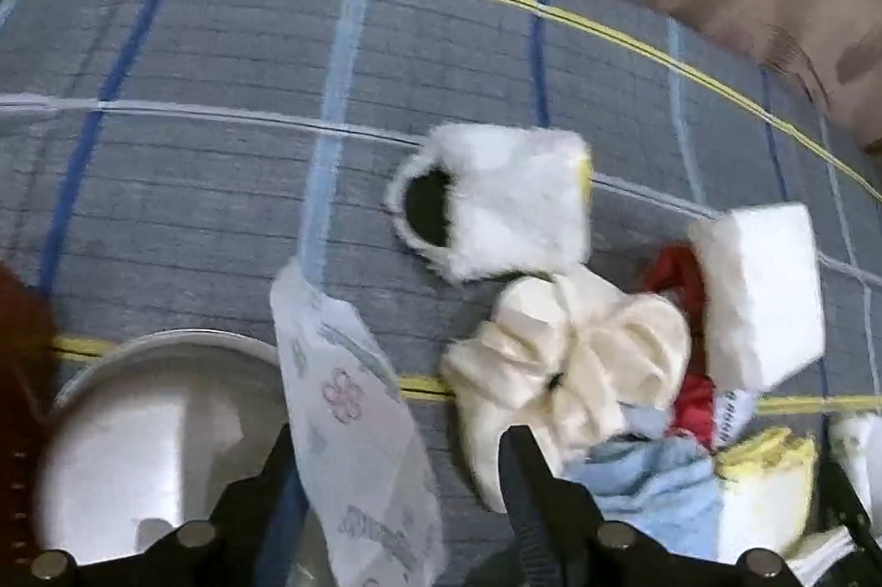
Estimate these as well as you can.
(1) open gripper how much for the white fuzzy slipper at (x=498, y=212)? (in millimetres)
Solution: Approximately 81 millimetres
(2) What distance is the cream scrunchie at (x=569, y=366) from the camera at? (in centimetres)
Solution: Approximately 17.8 centimetres
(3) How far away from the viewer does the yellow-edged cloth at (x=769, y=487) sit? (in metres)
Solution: Approximately 0.177 metres
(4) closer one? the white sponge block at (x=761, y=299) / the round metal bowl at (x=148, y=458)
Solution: The round metal bowl
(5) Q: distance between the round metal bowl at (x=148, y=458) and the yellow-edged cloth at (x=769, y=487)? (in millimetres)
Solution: Approximately 245 millimetres
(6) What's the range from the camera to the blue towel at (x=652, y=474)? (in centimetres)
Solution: Approximately 15.9 centimetres
